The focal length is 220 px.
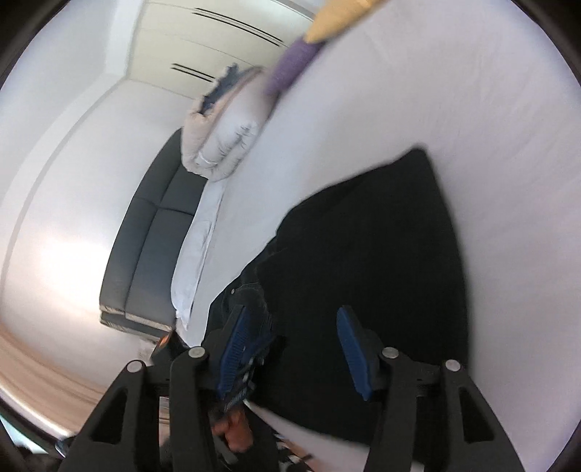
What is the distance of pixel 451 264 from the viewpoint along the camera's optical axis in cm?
11.7

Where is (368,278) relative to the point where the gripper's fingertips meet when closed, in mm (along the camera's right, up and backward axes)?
(62, 14, -42)

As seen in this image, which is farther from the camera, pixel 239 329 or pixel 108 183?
pixel 108 183

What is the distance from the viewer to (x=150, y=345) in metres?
1.413

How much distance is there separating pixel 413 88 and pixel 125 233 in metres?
1.939

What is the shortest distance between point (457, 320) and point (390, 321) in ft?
0.166

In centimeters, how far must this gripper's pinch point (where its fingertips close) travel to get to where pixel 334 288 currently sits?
8.3

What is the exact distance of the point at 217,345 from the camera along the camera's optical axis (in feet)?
0.273

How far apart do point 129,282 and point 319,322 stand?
1.714 m

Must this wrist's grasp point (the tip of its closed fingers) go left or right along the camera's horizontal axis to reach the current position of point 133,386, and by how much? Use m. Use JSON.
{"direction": "left", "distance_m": 0.058}

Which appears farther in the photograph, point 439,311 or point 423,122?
point 423,122

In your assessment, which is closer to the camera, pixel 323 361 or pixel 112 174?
pixel 323 361

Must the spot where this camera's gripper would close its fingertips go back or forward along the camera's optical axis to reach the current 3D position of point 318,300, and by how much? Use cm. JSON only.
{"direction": "forward", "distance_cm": 8.8}

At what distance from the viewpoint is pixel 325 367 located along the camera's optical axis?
181 mm

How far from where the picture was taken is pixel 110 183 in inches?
67.16

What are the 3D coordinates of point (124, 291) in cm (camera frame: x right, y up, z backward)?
(-125.3, -30.8, -133.3)

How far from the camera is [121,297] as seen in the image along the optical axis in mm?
1308

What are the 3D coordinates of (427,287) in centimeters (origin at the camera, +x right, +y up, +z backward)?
(9.1, -2.5, -12.7)

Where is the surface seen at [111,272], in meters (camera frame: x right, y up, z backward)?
(-1.380, -0.169, -1.320)

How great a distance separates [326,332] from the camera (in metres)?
0.196

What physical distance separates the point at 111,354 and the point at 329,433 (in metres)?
1.949

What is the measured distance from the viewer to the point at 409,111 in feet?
0.629

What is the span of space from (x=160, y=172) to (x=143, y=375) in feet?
7.007

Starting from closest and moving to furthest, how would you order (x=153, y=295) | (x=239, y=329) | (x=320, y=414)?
1. (x=239, y=329)
2. (x=320, y=414)
3. (x=153, y=295)

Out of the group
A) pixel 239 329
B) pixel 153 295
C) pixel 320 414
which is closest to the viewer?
pixel 239 329

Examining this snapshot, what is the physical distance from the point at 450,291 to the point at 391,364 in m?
0.078

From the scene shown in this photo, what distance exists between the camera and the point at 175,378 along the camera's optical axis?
6.1 cm
